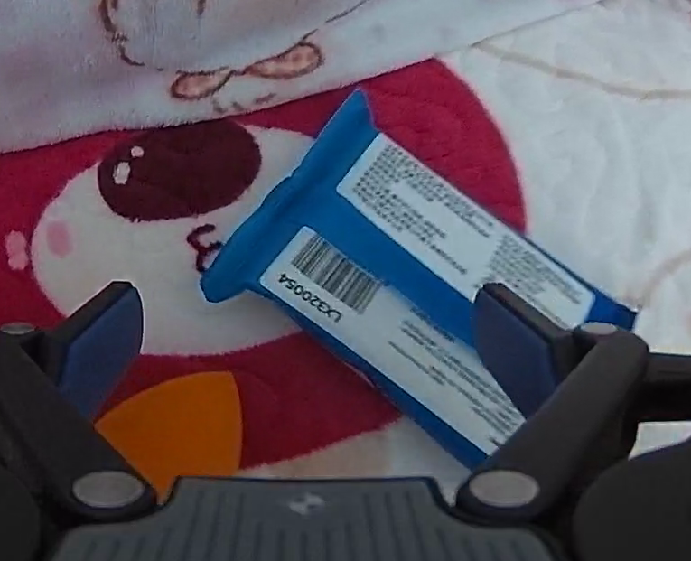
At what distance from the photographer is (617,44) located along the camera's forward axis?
0.27 metres

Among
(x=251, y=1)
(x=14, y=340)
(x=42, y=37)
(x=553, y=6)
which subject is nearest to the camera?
(x=14, y=340)

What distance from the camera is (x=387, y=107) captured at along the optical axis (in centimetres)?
23.4

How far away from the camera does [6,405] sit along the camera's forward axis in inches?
3.02

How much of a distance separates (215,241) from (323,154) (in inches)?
1.70

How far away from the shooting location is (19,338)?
0.10 m

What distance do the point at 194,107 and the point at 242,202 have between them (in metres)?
0.04

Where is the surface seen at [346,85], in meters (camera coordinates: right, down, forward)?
(0.001, -0.069, 0.232)

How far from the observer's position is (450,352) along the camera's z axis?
0.20 m

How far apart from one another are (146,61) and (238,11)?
0.03 metres

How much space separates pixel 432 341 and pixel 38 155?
0.14 metres

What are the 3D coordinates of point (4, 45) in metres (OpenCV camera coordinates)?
(-0.089, -0.058, 0.152)

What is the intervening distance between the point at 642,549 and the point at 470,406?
0.444 feet

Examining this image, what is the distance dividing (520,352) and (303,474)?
0.09 metres

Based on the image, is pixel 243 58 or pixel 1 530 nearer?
pixel 1 530

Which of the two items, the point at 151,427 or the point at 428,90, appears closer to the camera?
the point at 151,427

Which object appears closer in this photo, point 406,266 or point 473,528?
point 473,528

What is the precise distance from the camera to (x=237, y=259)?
0.19 m

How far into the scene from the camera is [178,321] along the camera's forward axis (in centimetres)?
19.7

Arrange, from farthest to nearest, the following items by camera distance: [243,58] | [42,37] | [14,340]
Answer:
[243,58] > [42,37] > [14,340]

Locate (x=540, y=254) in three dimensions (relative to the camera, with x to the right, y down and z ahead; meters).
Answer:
(0.063, -0.007, 0.213)

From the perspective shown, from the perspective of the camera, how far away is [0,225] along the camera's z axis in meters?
0.19

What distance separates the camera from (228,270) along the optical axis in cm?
18.7
